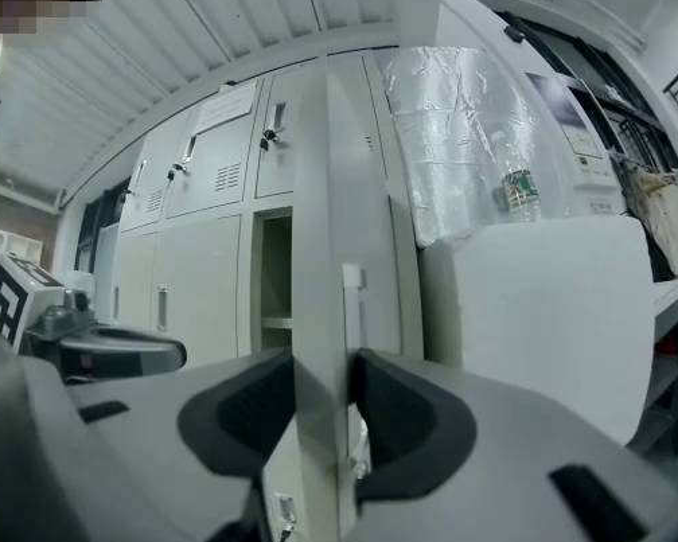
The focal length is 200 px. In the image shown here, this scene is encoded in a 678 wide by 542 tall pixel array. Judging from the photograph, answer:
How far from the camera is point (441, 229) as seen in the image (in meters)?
0.324

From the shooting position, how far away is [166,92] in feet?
3.392

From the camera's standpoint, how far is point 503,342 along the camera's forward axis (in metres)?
0.221

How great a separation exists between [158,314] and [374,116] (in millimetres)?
678

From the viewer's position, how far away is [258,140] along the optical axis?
0.393 meters

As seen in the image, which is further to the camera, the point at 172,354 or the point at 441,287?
the point at 441,287

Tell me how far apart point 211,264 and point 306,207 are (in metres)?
0.367

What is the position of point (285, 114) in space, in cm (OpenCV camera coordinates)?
(-12.3, -36.6, 38.9)

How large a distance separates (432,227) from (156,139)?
946 mm

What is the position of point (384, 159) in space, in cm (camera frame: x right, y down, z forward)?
(8.5, -20.3, 33.7)

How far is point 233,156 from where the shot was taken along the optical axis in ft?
1.319

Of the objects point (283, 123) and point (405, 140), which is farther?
point (283, 123)

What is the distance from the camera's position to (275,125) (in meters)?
0.390

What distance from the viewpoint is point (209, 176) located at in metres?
0.409

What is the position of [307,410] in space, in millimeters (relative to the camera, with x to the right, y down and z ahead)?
(-16, 75, 98)

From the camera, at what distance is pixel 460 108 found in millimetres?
374

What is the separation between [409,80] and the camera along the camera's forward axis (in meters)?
0.386

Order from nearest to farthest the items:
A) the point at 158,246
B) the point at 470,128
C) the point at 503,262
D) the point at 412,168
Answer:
the point at 503,262 < the point at 412,168 < the point at 470,128 < the point at 158,246

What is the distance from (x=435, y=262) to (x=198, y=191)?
0.532 metres

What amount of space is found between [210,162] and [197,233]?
19.3cm

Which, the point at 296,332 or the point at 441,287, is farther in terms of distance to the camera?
the point at 441,287

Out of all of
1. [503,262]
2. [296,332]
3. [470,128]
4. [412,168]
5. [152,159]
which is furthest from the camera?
[152,159]

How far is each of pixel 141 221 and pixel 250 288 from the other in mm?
475
